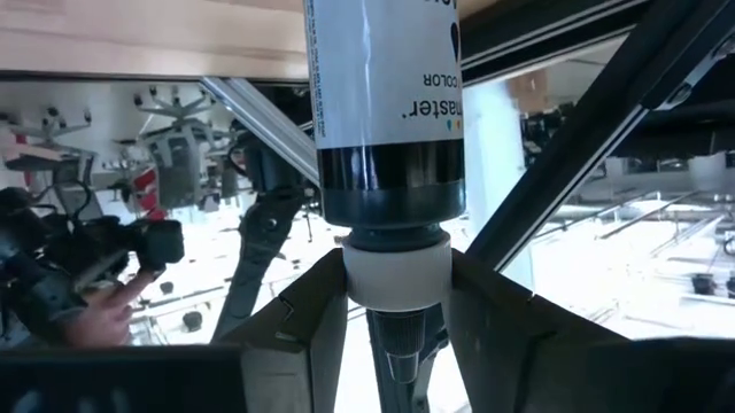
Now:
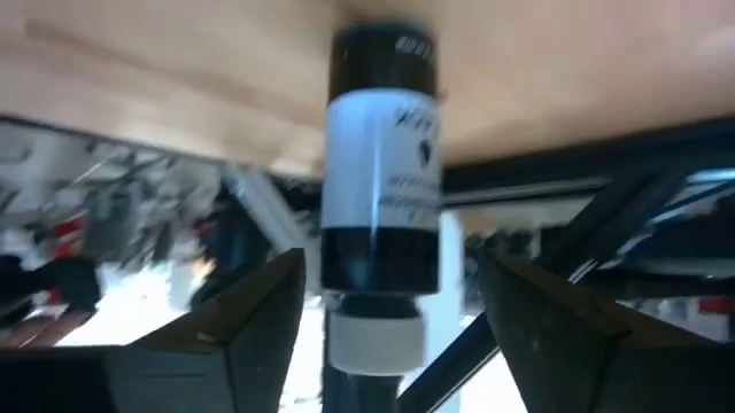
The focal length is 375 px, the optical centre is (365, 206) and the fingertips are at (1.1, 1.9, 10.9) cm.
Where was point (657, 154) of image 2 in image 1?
out of view
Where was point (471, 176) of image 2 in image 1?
[481, 27]
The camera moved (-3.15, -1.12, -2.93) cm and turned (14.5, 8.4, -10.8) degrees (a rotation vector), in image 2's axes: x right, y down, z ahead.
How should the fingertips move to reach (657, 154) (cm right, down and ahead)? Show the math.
In image 1: out of view, so can't triangulate
Estimated depth: about 17.4 cm
Right of the camera: about 13.7 cm
Down from the camera: about -2.4 cm
Offset = (right, down, depth) - fingertips = (13.7, -2.4, 17.4) - (1.1, 1.9, 10.9) = (12.6, -4.3, 6.5) cm
Between the fingers? no
